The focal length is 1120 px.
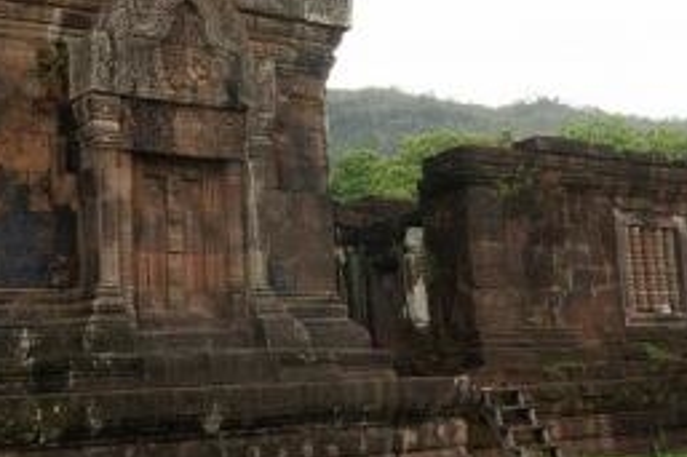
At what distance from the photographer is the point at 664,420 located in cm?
1435

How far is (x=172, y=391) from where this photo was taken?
28.0 ft

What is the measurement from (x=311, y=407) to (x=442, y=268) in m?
6.26

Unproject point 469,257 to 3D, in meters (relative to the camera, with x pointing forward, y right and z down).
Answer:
(14.63, 1.63, 0.38)

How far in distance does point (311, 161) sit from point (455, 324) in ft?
14.3

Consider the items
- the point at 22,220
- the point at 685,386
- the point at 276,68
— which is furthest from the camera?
the point at 685,386

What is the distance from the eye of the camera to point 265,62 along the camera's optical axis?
35.1ft

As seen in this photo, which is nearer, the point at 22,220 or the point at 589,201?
the point at 22,220

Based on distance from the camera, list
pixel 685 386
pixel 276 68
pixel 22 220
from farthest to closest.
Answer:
pixel 685 386
pixel 276 68
pixel 22 220

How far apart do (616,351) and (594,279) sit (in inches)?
40.2

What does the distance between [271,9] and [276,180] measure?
5.76 feet

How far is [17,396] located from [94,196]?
2.10 m

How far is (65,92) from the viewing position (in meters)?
9.91

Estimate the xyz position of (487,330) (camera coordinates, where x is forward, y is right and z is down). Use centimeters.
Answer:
(1452, 185, 130)

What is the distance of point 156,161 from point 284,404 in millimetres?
2573

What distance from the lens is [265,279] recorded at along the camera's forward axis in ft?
33.9

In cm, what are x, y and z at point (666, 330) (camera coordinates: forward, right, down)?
(1611, 459, 143)

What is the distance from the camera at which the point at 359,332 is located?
424 inches

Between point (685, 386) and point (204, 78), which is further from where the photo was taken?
point (685, 386)

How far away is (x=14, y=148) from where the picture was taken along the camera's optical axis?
9639mm

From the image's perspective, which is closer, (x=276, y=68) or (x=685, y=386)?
(x=276, y=68)

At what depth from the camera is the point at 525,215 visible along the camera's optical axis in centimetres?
1515

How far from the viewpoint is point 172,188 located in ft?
33.3
